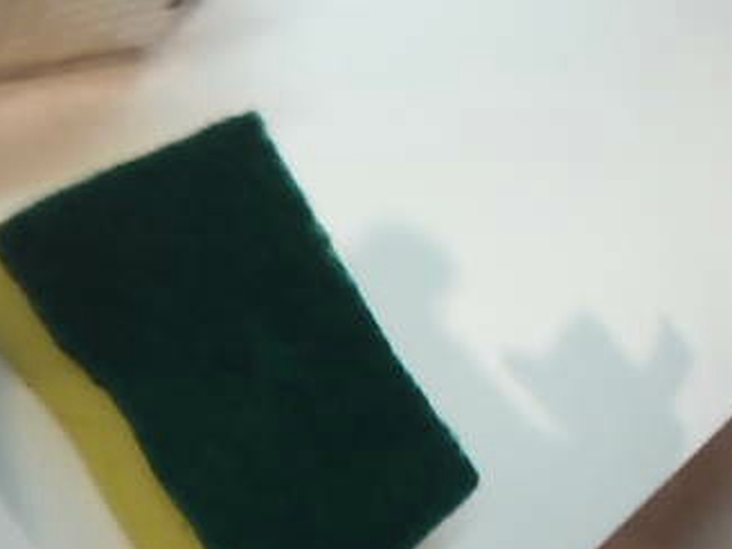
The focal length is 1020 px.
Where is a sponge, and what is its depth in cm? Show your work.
Pixel: (172, 300)
Edges: (94, 474), (366, 307)
Span in pixels = sqrt((366 - 94)^2 + (474 - 307)^2) = 319 px
Physical span: about 6.9 cm
Distance from the camera = focal length * physical span / span in pixels = 1020 * 6.9 / 319 = 22.1 cm
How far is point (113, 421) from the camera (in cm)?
19.7
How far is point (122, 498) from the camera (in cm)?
21.0
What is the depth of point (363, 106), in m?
0.291
